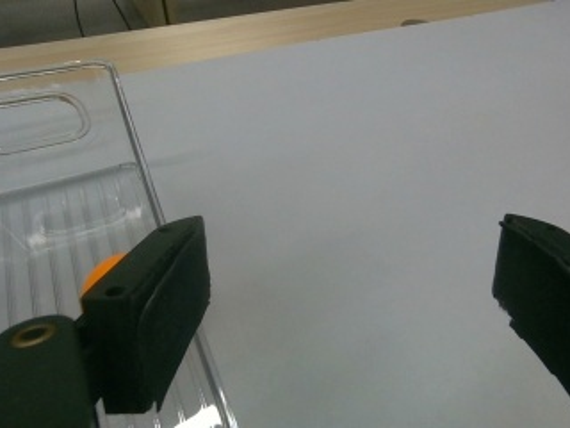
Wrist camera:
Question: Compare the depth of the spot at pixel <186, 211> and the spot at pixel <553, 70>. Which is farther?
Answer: The spot at pixel <553, 70>

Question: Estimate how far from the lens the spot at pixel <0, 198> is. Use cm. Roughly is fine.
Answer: Roughly 24 cm

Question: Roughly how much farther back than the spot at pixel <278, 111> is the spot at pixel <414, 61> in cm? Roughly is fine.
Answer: Roughly 6 cm

